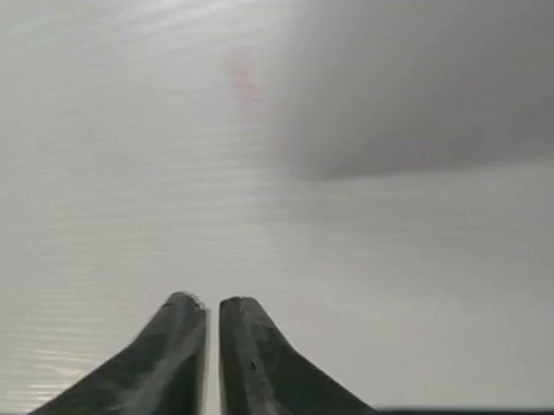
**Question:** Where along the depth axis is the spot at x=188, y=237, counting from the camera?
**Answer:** Seen from the camera, the spot at x=188, y=237 lies at a depth of 19.6 cm.

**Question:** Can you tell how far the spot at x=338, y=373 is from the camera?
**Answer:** The distance from the camera to the spot at x=338, y=373 comes out to 22.5 cm.

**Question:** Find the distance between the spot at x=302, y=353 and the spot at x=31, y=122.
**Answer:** The Euclidean distance from the spot at x=302, y=353 to the spot at x=31, y=122 measures 11.4 cm.

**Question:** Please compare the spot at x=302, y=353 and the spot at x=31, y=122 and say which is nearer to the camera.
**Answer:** The spot at x=302, y=353 and the spot at x=31, y=122 differ in depth, and the closer of them is the spot at x=31, y=122.

